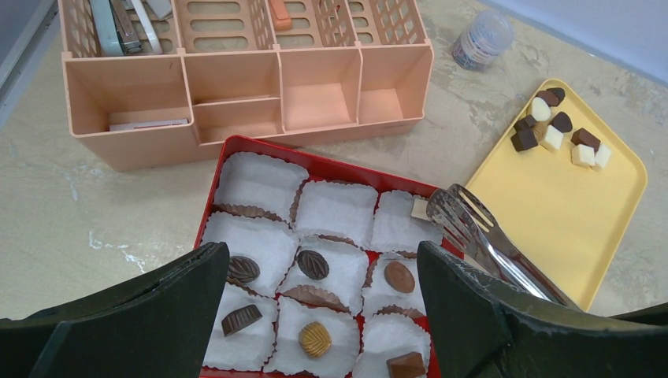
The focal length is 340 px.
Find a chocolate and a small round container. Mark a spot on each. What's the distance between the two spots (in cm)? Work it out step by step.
Chocolate: pixel (244, 315), depth: about 30.5 cm
Small round container: pixel (485, 38), depth: about 43.5 cm
Offset across the image: about 41.5 cm
Depth offset = 43.5 - 30.5 = 13.0 cm
Straight-line distance = sqrt(offset across the image^2 + depth offset^2) = sqrt(41.5^2 + 13.0^2) = 43.5 cm
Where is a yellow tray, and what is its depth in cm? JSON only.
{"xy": [562, 205], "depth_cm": 46.0}
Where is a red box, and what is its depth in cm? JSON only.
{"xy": [325, 168], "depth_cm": 34.2}
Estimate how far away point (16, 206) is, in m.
0.291
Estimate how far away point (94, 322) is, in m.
0.067
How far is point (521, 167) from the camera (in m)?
0.456
